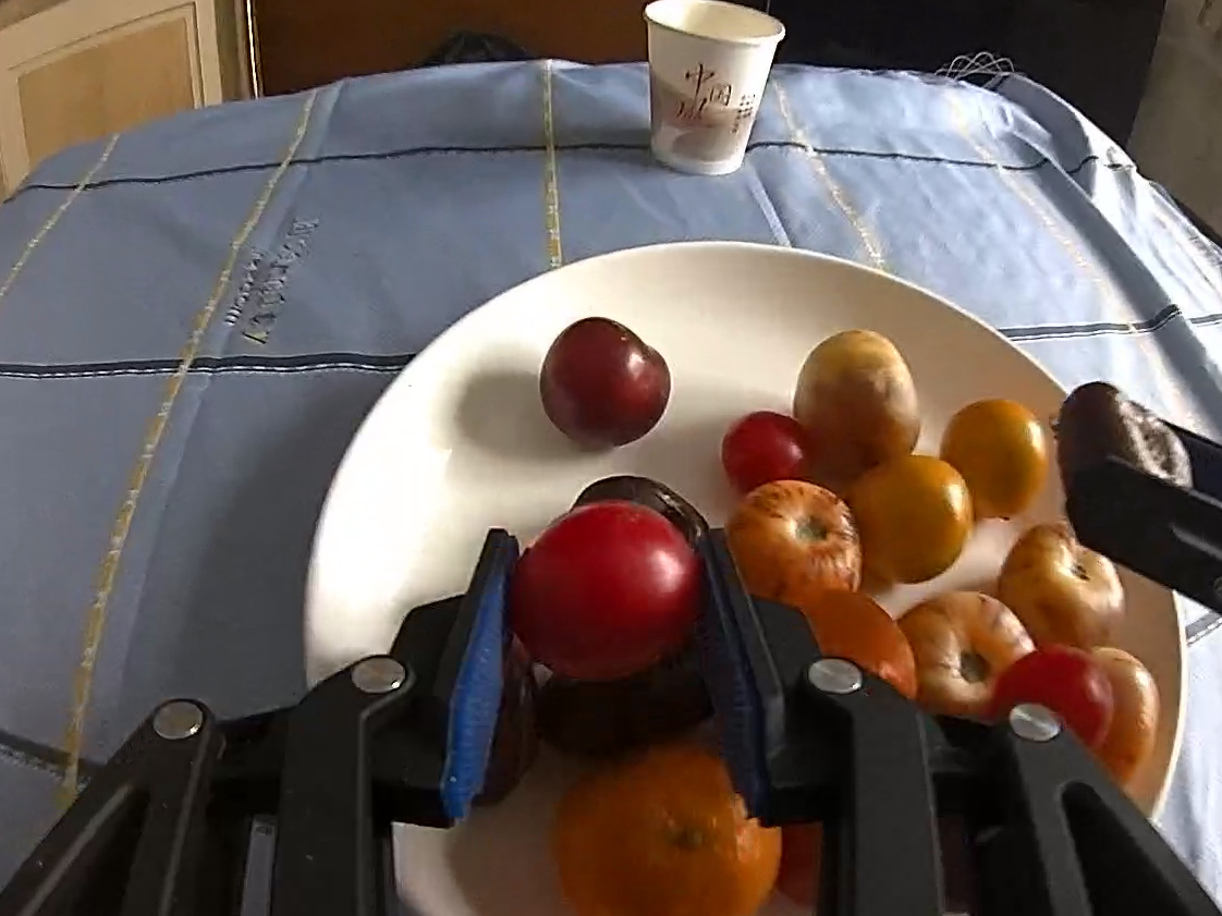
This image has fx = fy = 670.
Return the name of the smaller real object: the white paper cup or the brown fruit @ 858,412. brown fruit
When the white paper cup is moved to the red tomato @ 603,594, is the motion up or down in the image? down
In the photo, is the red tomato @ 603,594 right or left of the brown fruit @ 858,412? left
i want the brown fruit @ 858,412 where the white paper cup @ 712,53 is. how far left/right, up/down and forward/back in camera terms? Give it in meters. 0.021 to the left, 0.169 up, 0.110 forward
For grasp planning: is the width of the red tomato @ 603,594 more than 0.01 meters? Yes
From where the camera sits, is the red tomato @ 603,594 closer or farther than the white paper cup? closer
